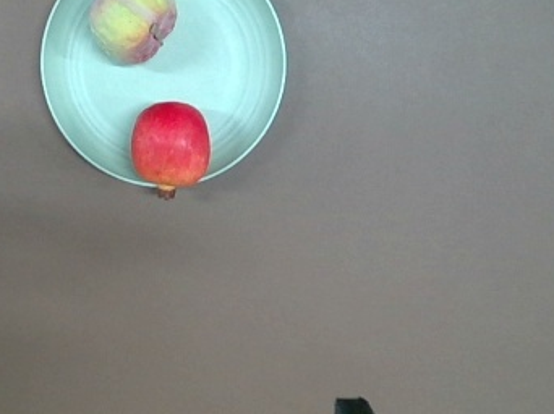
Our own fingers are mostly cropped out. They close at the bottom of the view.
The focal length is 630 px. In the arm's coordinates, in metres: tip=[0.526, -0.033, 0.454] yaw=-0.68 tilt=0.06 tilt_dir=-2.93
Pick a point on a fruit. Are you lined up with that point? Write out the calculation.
Fruit: at (135, 7)
Spot straight below the gripper: (193, 176)
Offset right in the image ≈ -0.046 m
Offset up in the image ≈ 0.146 m
Image right, in the arm's axes = (cos(yaw), sin(yaw)) = (cos(-0.68), sin(-0.68)) = (0.778, -0.629)
Image up, in the arm's axes = (-sin(yaw), cos(yaw)) = (0.629, 0.778)
Move = offset right × image right + offset up × image up = -0.046 × (0.778, -0.629) + 0.146 × (0.629, 0.778) = (0.056, 0.143) m
New position = tip + move = (0.526, -0.033) + (0.056, 0.143) = (0.582, 0.110) m
Length of the move = √(0.056² + 0.143²) = 0.154 m
Lined up (within 0.02 m)? 0.154 ≥ 0.02, so no
